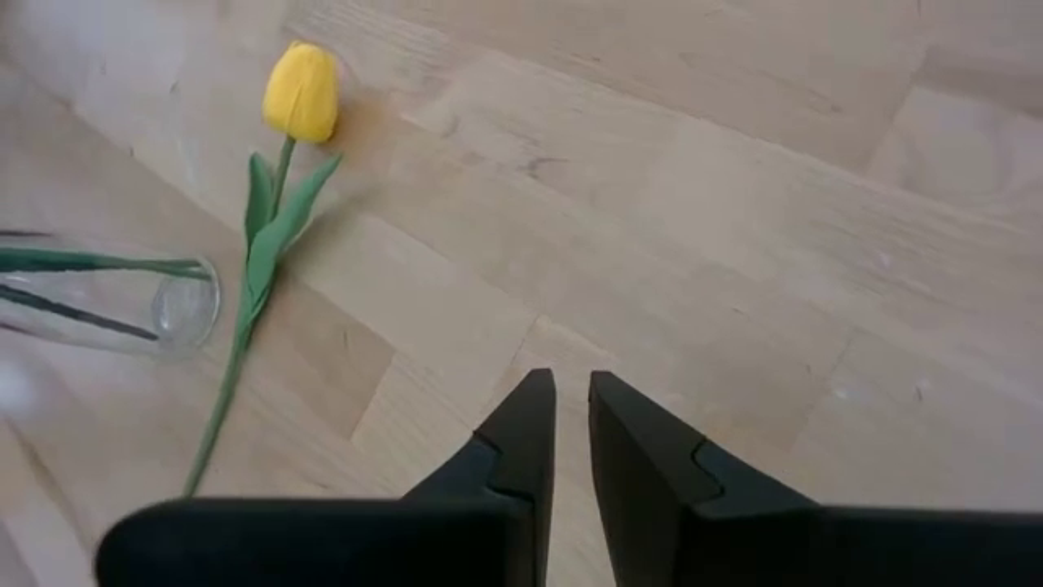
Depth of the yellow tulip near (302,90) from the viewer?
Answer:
24.8 centimetres
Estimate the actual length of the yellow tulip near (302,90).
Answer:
4.5 centimetres
